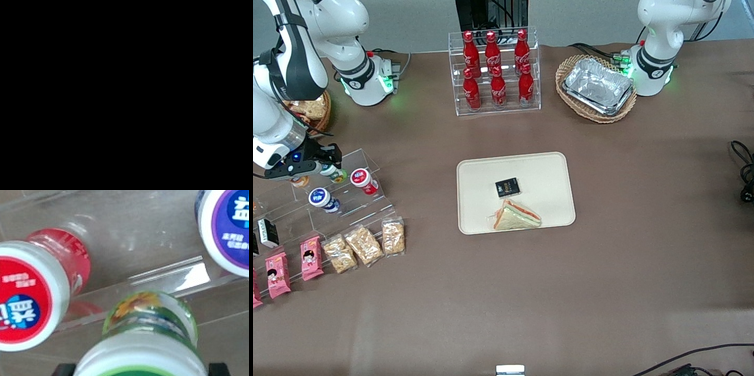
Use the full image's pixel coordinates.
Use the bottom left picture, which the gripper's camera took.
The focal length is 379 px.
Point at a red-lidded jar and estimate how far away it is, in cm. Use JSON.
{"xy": [9, 295], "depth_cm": 18.4}
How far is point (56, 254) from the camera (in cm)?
20.9
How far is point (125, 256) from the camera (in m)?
0.350
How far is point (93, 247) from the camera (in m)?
0.349
